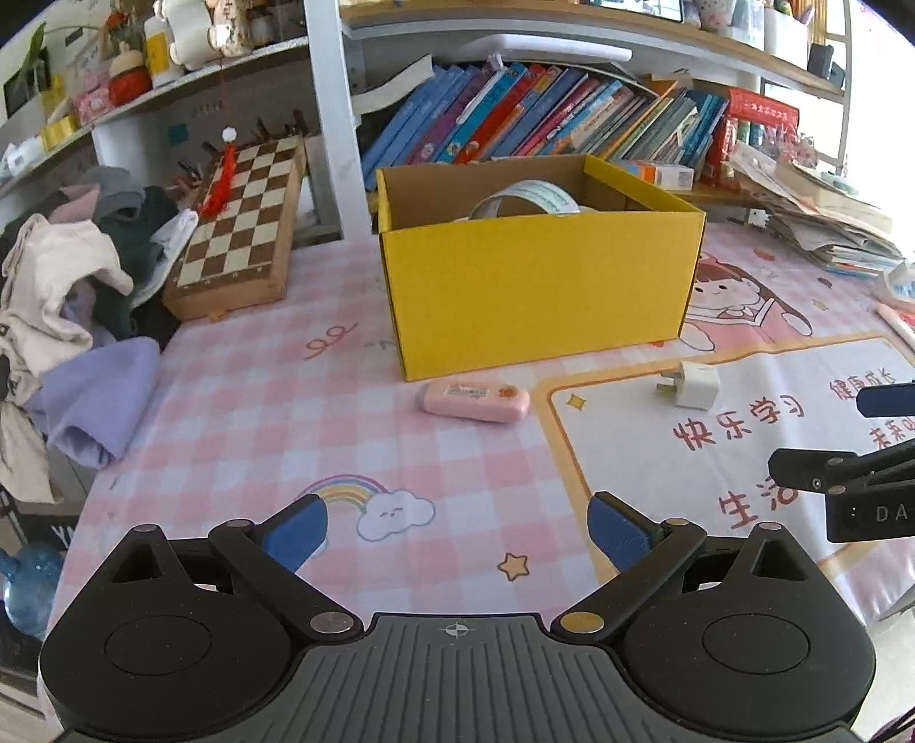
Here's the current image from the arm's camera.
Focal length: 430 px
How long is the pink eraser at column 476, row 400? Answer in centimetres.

7.2 centimetres.

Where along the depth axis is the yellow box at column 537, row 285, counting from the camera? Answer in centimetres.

27.7 centimetres.

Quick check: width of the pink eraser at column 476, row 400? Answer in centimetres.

2.6 centimetres.

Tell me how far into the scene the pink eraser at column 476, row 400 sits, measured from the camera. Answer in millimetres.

271 millimetres.

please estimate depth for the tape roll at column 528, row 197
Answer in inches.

10.3 inches.

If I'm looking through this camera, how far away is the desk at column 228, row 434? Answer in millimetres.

285 millimetres.

